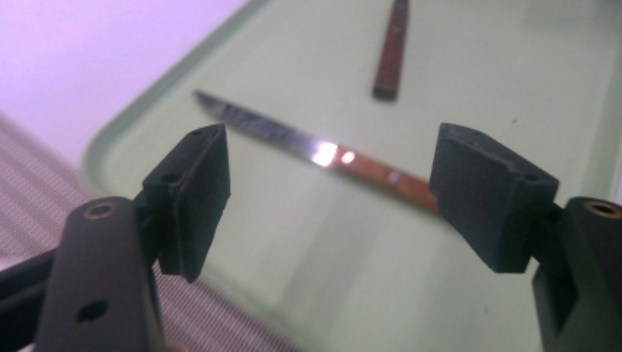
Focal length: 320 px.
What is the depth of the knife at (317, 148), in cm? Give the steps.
True span ≈ 1.4 cm
Edges: (312, 161), (321, 140)
Apparent span = sqrt((321 - 312)^2 + (161 - 140)^2) = 23 px
Distance from the camera = focal length * true span / apparent span = 320 * 1.4 / 23 = 19.5 cm
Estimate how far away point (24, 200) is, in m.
0.19
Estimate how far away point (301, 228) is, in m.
0.17
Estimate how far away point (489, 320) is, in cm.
14.4
